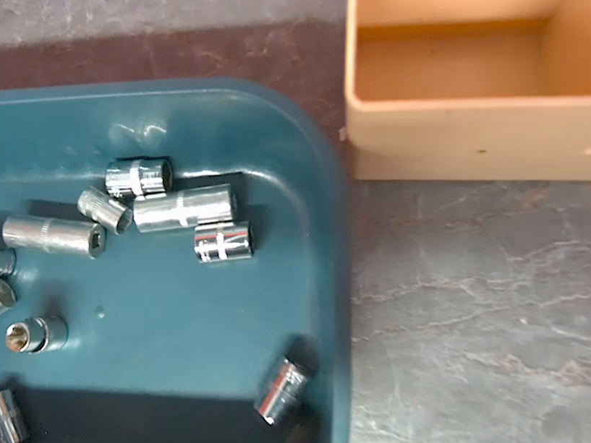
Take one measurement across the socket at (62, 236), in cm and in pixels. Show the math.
Actual size ≈ 5.2 cm
Edges: (2, 230), (104, 241)
Size in pixels = √((104 − 2)² + (241 − 230)²) = 103 px
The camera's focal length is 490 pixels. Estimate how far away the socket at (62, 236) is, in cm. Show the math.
Depth = focal length × actual size ÷ size in pixels = 490 × 5.2 ÷ 103 = 24.7 cm
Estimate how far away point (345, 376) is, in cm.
16.0
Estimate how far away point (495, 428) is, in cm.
21.1
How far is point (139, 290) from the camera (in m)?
0.244
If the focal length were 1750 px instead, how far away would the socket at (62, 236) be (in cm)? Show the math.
Depth = focal length × actual size ÷ size in pixels = 1750 × 5.2 ÷ 103 = 88.3 cm
